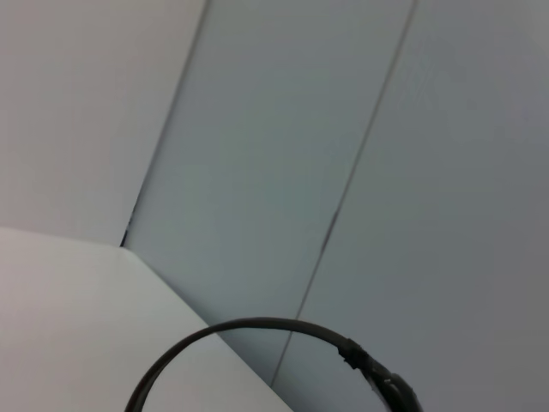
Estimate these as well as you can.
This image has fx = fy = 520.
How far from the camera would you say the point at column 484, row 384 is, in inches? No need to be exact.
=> about 16 in
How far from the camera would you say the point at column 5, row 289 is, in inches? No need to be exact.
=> about 21 in
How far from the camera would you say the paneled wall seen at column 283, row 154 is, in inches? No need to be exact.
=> about 25 in
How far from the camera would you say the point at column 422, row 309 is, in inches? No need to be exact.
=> about 18 in
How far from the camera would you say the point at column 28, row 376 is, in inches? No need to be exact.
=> about 16 in
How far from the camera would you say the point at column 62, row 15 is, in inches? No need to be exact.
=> about 27 in
